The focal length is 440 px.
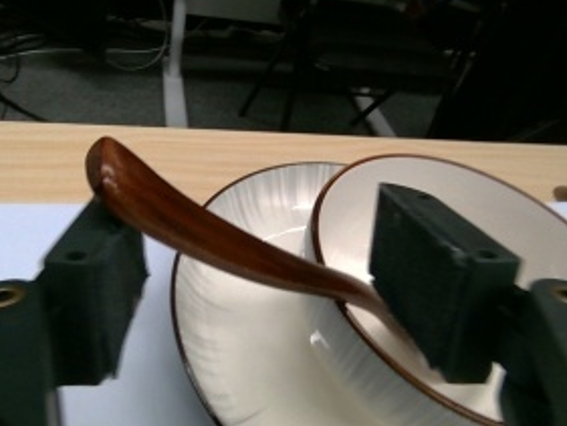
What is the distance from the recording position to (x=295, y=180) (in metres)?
0.241

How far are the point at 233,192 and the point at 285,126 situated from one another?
901 mm

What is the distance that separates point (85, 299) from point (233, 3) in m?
1.539

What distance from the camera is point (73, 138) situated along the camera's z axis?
0.289 metres

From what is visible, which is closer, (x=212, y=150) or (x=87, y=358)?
(x=87, y=358)

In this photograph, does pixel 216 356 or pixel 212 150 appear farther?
pixel 212 150

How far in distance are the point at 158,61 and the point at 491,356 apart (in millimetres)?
1769

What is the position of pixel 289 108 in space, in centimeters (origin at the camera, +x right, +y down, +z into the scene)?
(1.1, -25.5, 107.4)

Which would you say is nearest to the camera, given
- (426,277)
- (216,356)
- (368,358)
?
(426,277)

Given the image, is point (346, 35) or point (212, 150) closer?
point (212, 150)

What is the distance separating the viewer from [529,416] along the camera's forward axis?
0.238 ft

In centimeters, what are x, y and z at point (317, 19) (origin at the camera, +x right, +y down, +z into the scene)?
(8.3, -48.9, 112.3)

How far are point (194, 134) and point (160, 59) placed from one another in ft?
4.944

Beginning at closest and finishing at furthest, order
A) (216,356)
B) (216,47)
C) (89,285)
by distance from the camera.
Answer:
(89,285), (216,356), (216,47)

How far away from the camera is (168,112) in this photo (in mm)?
1381

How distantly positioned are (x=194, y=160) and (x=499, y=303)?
0.830 ft

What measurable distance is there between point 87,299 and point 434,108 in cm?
191.2

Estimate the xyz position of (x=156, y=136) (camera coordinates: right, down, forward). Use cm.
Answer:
(-9.4, -5.7, 31.5)

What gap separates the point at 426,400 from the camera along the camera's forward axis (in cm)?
12.0

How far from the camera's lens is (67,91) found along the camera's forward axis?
1.390 m

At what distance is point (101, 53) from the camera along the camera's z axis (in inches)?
57.87

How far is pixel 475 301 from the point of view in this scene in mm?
80

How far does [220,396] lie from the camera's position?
6.02 inches
